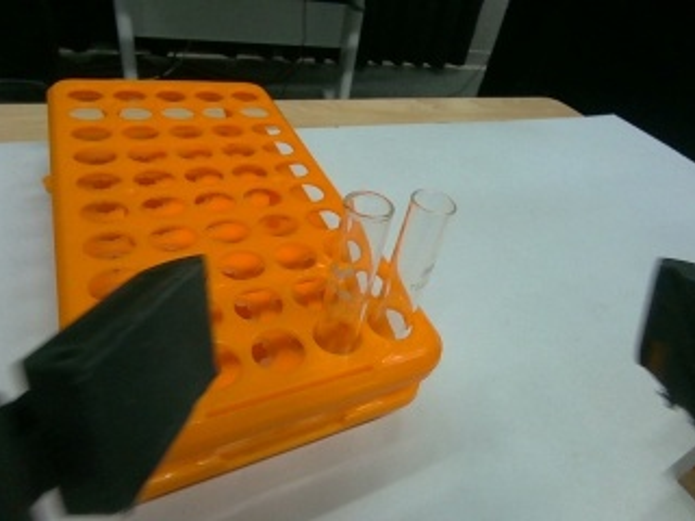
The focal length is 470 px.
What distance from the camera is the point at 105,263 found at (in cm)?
18.2

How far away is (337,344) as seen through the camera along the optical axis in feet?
0.564

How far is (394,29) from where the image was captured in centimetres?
224.9

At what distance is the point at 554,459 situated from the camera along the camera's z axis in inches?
7.95

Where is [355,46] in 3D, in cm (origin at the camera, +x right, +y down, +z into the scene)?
(3.1, -78.2, 172.4)

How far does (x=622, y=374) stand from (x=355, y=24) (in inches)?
66.09

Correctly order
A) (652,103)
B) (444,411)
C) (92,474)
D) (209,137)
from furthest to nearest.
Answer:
1. (652,103)
2. (209,137)
3. (444,411)
4. (92,474)

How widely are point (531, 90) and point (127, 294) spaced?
146.0 centimetres

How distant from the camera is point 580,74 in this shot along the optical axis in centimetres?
116.1

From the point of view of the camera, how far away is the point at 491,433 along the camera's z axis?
0.207 m

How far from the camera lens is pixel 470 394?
0.222 metres

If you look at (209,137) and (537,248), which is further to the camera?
(537,248)

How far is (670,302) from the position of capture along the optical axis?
0.253ft

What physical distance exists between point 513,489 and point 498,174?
27.6cm

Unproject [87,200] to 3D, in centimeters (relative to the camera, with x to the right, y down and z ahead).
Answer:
(-10.9, -2.5, 20.7)

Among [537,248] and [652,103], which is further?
[652,103]

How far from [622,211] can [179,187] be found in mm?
355

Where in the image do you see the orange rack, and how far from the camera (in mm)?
(192,229), 206 mm
